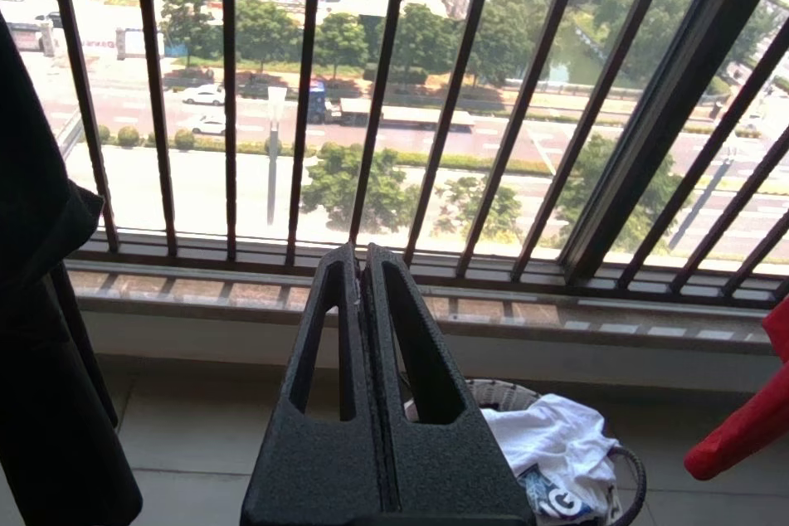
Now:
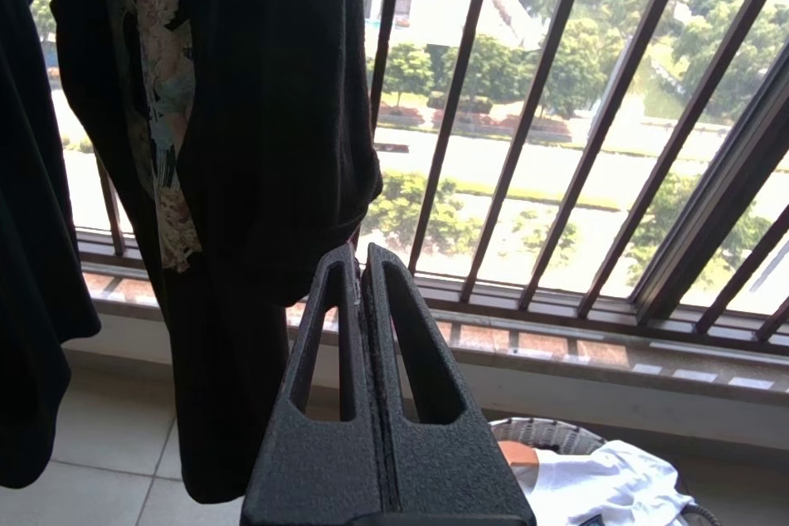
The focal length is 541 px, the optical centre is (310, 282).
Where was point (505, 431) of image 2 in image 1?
hidden
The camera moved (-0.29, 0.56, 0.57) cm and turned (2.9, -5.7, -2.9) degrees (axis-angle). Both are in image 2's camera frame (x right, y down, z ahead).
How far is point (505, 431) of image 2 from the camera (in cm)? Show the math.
Match in image 1: hidden, so can't triangulate
Depth by eye ≈ 94.0 cm
